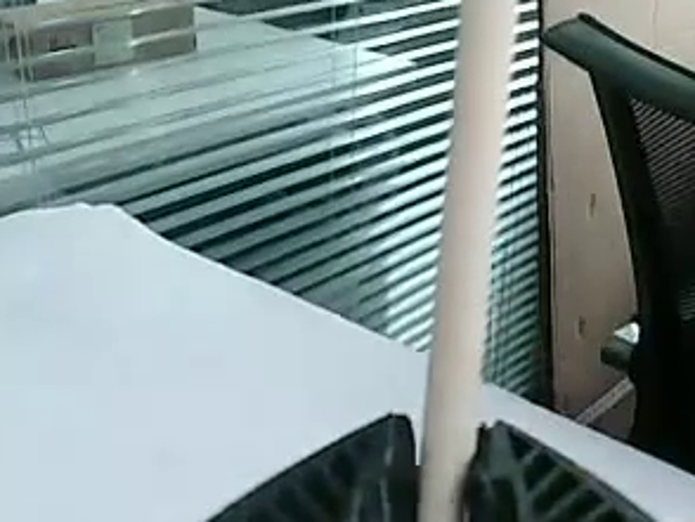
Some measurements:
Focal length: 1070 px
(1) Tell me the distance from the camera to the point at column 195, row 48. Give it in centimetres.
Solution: 96.1 cm
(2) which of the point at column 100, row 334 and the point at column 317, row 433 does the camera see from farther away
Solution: the point at column 100, row 334
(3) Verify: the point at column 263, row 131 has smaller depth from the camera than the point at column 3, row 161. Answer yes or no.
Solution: no
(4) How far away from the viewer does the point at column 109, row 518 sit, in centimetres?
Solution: 49.8 cm
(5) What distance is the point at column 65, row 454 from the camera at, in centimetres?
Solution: 54.0 cm
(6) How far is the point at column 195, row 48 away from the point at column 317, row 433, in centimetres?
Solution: 50.8 cm
